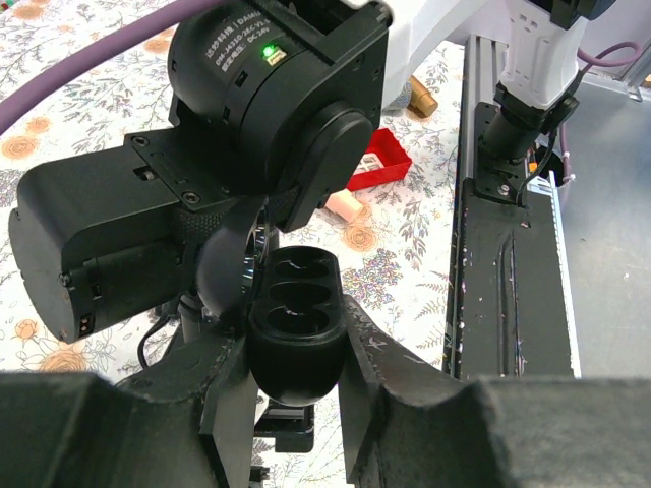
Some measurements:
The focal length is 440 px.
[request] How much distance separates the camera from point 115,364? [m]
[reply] 0.379 meters
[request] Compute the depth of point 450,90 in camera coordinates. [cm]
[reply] 71.3 centimeters
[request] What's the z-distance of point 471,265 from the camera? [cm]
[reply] 51.5 centimeters
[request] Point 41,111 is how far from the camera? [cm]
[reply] 53.1 centimeters
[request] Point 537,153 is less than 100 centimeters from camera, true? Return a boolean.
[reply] True
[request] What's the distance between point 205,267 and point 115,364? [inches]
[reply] 13.1 inches
